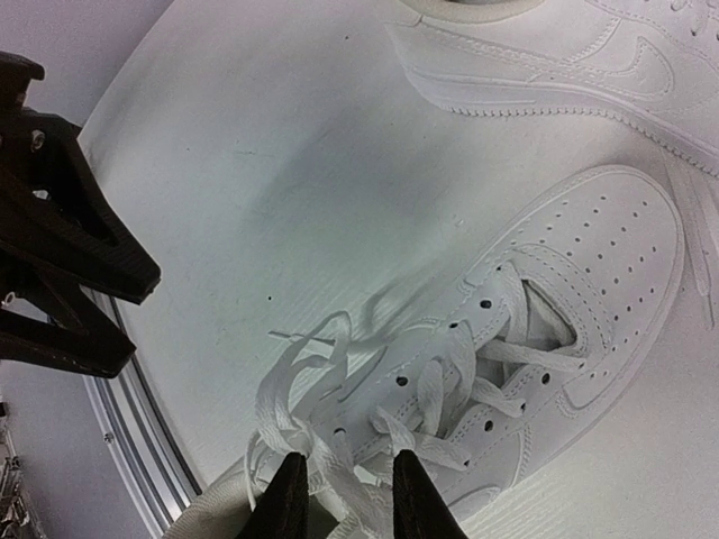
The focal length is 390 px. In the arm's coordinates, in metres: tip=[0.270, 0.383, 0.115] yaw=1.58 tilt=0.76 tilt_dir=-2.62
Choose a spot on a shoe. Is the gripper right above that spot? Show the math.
Shoe: at (525, 350)
Going straight down, the gripper lands at: (378, 450)
Gap right in the picture ≈ 0.042 m
Gap up in the picture ≈ 0.029 m
Picture right, in the arm's axes = (cos(yaw), sin(yaw)) = (cos(1.58), sin(1.58)) = (-0.009, 1.000)
Picture up, in the arm's axes = (-sin(yaw), cos(yaw)) = (-1.000, -0.009)
Move = gap right × picture right + gap up × picture up = 0.042 × (-0.009, 1.000) + 0.029 × (-1.000, -0.009) = (-0.029, 0.042) m
Target = tip + move = (0.270, 0.383) + (-0.029, 0.042) = (0.241, 0.425) m
Length of the move = √((-0.029)² + 0.042²) = 0.051 m
Lined up (within 0.02 m)? 0.051 ≥ 0.02, so no
